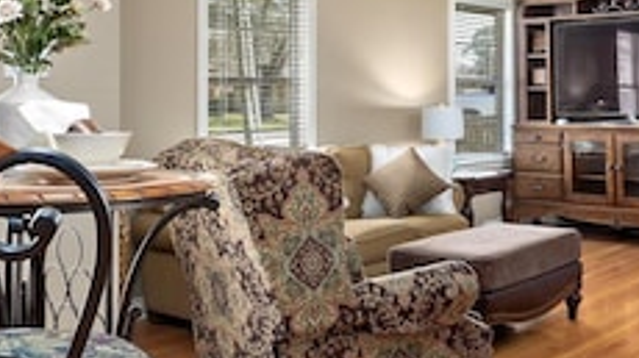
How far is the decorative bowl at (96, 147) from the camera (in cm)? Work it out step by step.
Opposite edges: (51, 144), (129, 142)
Real span ~ 16.2 cm
Span in pixels = sqrt((129 - 51)**2 + (144 - 142)**2) = 78 px
Focal length ~ 880 px
Distance from the camera = focal length * real span / span in pixels = 880 * 16.2 / 78 = 182.8 cm
